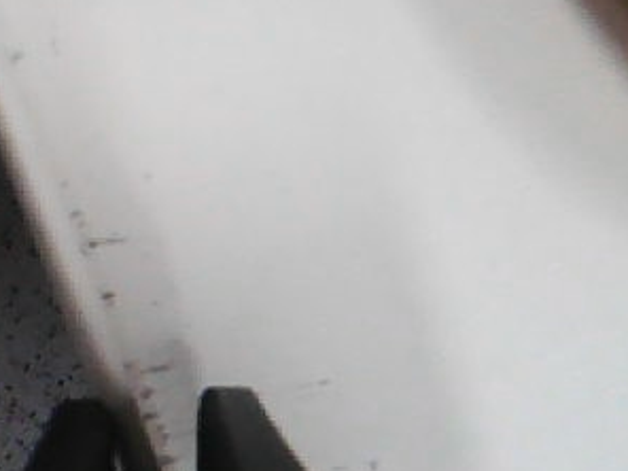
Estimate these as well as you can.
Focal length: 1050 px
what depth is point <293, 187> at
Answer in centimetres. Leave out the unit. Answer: 14.4
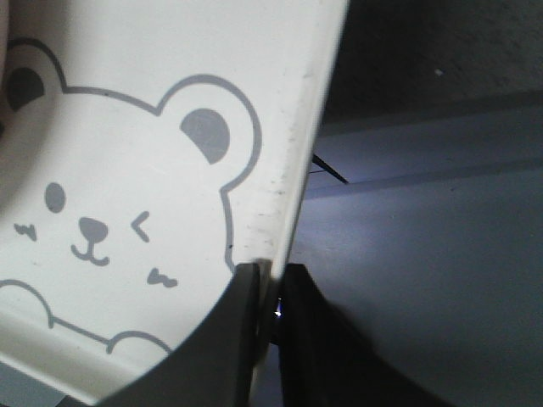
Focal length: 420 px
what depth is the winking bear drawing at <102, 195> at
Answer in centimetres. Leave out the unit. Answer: 13.7
